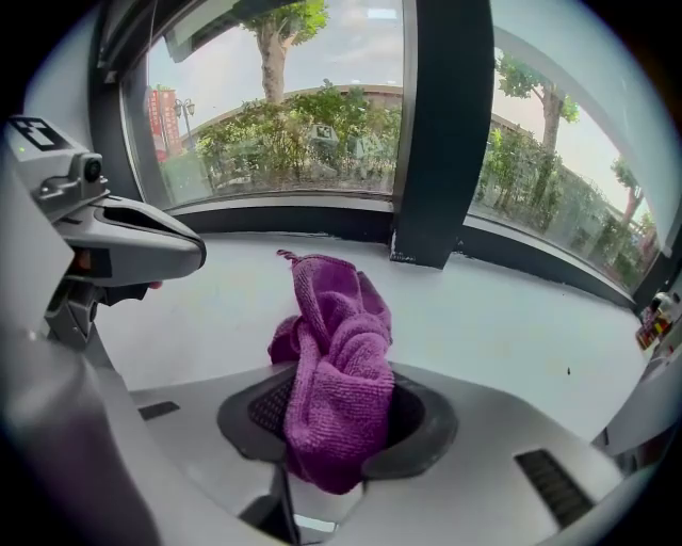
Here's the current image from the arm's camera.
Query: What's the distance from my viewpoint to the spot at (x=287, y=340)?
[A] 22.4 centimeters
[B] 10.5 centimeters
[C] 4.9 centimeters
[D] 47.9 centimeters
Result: B
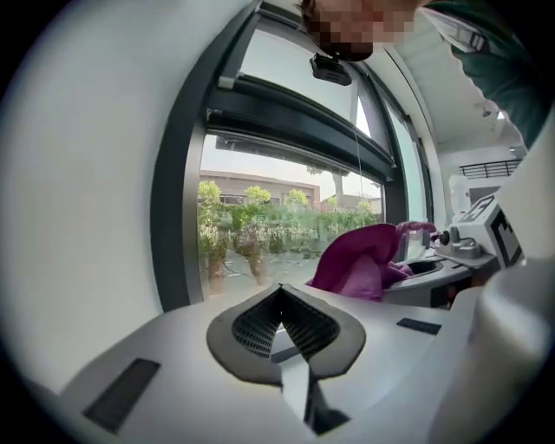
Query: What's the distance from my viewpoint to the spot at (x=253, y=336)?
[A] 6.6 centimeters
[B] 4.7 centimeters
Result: A
